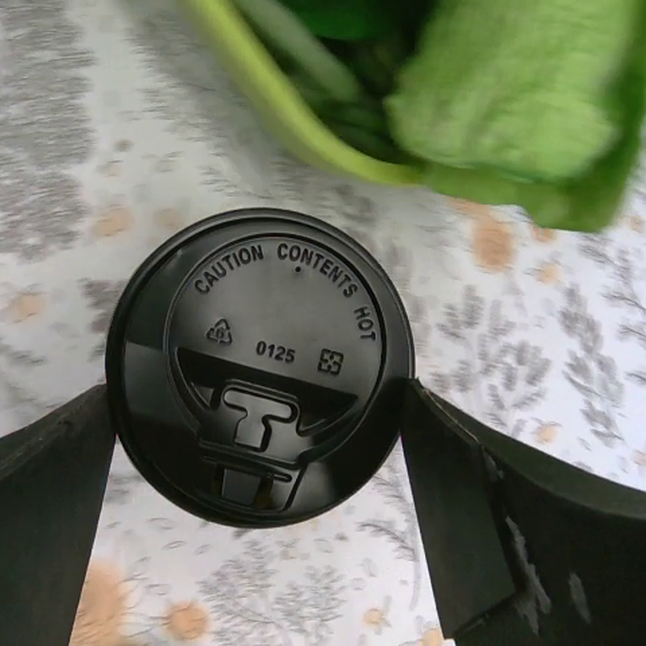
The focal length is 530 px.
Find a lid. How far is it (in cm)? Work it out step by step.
Position in the image: (259, 355)
Edge pixels: (219, 521), (296, 213)
Size in pixels = sqrt((296 - 219)^2 + (521 - 213)^2) = 317 px
Physical size: about 8.5 cm
Depth = focal length * physical size / size in pixels = 530 * 8.5 / 317 = 14.2 cm
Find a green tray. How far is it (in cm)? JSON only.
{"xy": [582, 205], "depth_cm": 19.3}
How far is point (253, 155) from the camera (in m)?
0.279
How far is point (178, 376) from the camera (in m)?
0.136
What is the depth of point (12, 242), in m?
0.253
